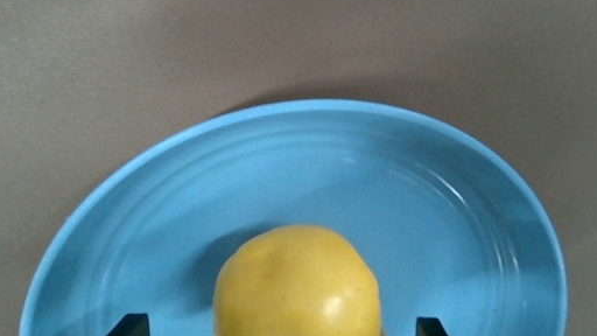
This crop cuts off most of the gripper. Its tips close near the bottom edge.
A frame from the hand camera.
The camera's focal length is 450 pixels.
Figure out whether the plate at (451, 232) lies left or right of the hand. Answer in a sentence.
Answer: In the photo, the plate is found to the right of the gripper.
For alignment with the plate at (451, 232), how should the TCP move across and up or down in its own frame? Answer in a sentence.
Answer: Aligning the claw with the plate at (451, 232) in the gripper frame takes 2.4 inches to the right and 1.3 inches up.
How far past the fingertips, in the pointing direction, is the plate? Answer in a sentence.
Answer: Depth-wise, along the approach, the plate lies in front of the fingers by 0.3 inches.
